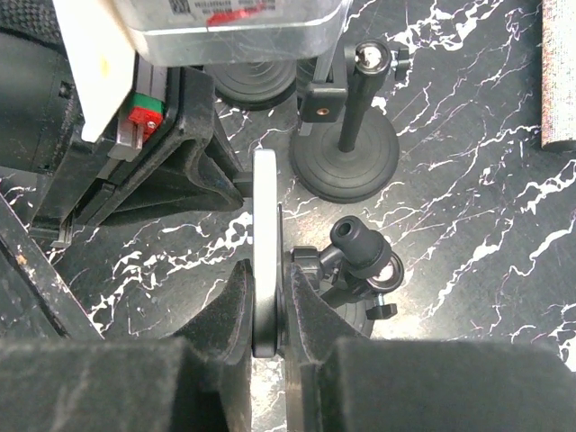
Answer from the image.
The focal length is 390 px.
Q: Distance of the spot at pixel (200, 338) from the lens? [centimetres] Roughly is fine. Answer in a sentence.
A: The camera is 8 centimeters from the spot at pixel (200, 338).
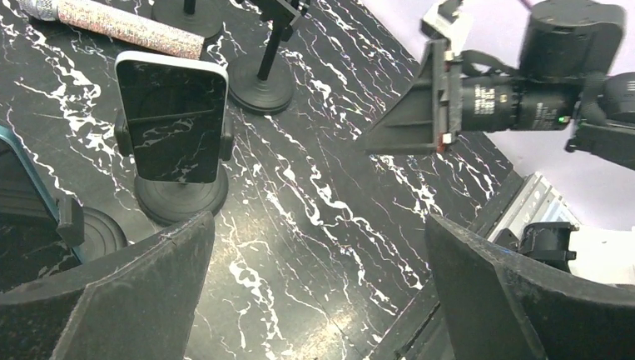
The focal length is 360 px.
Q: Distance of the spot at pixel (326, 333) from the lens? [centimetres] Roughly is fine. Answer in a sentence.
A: The camera is 45 centimeters from the spot at pixel (326, 333).
